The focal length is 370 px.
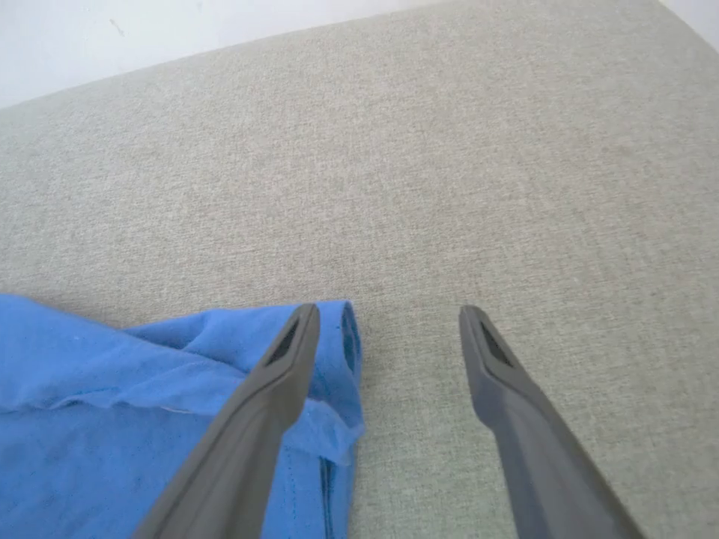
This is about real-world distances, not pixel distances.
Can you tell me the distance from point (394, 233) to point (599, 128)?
5.66 inches

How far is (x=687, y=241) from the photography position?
0.548 ft

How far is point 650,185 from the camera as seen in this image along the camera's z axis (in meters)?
0.185

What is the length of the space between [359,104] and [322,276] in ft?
0.442

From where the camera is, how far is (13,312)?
0.644ft

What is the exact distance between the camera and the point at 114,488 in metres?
0.164

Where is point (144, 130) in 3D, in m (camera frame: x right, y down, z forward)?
(-0.159, -0.103, 0.283)

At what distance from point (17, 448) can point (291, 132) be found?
220 millimetres

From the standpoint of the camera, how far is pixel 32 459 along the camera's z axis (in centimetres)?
17.3

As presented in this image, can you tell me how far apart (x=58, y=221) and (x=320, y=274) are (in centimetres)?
18.3

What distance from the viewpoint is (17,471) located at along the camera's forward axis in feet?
0.563

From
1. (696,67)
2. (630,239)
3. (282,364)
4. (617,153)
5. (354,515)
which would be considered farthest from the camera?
(696,67)

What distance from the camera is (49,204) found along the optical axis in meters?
0.256

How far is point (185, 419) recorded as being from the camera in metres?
0.170

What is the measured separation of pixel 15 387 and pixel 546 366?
0.800ft

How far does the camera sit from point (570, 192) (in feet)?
0.621

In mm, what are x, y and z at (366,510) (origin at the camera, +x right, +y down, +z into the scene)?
(3, 94, 143)

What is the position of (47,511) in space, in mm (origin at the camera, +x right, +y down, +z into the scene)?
(-136, 106, 164)

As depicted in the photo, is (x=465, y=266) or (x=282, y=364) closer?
(x=282, y=364)

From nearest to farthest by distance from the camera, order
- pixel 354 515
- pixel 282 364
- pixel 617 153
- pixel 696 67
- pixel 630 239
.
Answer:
1. pixel 282 364
2. pixel 354 515
3. pixel 630 239
4. pixel 617 153
5. pixel 696 67

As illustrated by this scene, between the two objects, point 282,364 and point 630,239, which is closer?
point 282,364

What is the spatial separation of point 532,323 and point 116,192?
26.0cm

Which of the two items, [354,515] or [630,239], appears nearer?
[354,515]
